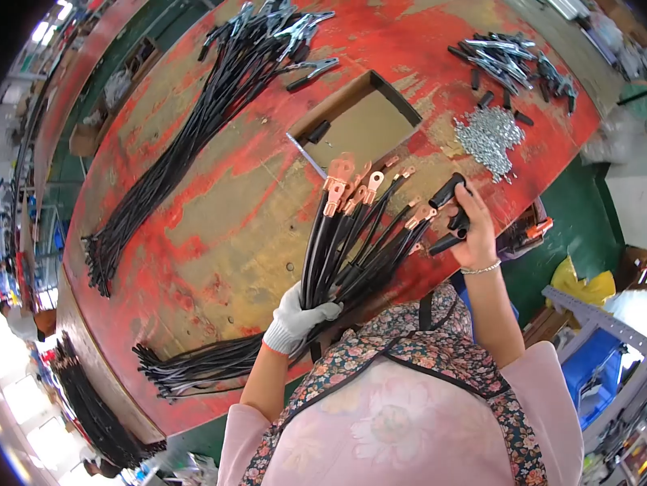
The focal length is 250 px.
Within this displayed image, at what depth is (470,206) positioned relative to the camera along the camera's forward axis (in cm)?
28.0

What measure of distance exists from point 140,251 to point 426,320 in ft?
2.823

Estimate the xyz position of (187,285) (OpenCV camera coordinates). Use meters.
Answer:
(-0.406, 0.118, 0.648)

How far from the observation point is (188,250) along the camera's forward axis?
0.634 metres

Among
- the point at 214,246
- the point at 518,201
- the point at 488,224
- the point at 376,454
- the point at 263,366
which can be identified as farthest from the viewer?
the point at 214,246

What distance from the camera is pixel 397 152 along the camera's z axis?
0.512 metres

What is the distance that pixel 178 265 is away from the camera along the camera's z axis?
2.122ft

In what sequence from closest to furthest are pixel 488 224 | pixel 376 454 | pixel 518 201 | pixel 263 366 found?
pixel 376 454
pixel 488 224
pixel 263 366
pixel 518 201

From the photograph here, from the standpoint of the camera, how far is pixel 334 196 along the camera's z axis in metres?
0.249

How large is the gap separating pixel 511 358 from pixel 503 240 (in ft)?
2.014

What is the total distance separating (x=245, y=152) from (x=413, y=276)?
0.501m

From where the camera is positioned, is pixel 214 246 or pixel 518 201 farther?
pixel 214 246

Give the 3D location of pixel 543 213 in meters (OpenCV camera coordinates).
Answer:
(0.882, -0.136, 0.702)

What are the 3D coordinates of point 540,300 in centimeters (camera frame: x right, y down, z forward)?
(152.6, 38.7, 121.7)

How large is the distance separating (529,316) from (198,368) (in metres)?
2.155

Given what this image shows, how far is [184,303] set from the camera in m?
0.655

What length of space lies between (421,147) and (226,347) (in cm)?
72.9

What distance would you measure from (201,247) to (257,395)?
1.403 feet

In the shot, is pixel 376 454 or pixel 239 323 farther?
pixel 239 323

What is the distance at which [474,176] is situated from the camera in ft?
1.582

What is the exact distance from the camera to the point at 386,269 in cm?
52.2

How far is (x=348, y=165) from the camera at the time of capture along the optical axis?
24.0cm

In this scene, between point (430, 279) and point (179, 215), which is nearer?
point (430, 279)
